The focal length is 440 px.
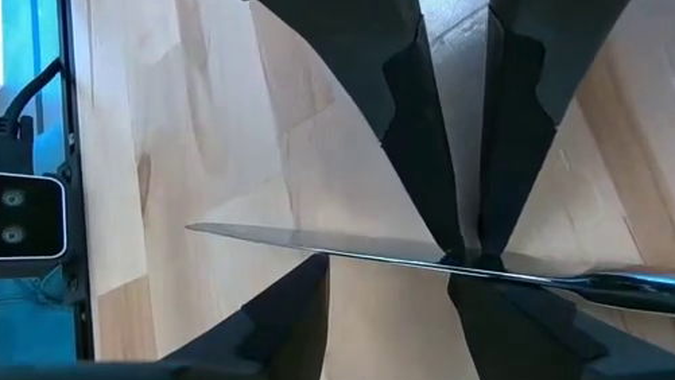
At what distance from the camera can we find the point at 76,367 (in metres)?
0.034

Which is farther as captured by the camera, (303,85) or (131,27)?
(131,27)

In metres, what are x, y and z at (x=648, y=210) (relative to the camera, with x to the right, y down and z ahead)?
(0.061, 0.004, 0.082)

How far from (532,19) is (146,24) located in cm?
20.8

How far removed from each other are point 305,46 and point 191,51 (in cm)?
6.9

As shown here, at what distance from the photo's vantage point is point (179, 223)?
182 mm

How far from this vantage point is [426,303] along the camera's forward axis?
111 mm

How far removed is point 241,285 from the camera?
15.4 centimetres

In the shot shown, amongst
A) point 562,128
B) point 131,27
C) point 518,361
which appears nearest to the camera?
point 518,361

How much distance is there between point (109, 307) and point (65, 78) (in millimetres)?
154

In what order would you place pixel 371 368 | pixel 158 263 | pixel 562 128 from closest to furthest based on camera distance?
pixel 562 128 → pixel 371 368 → pixel 158 263

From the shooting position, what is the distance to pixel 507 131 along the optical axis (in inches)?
3.18

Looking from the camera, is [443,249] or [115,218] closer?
[443,249]

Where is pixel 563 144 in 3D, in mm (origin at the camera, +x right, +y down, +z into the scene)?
(51, -10, 96)

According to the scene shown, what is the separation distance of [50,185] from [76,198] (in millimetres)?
14

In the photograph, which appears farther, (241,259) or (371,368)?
(241,259)

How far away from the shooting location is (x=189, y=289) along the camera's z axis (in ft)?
0.564

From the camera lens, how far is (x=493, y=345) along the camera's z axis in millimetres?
83

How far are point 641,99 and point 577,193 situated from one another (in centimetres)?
2.3

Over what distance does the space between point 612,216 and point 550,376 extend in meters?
0.040

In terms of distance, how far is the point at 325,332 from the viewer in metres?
0.093

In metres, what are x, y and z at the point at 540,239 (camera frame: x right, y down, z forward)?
(0.046, 0.011, 0.095)

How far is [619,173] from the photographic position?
87 mm
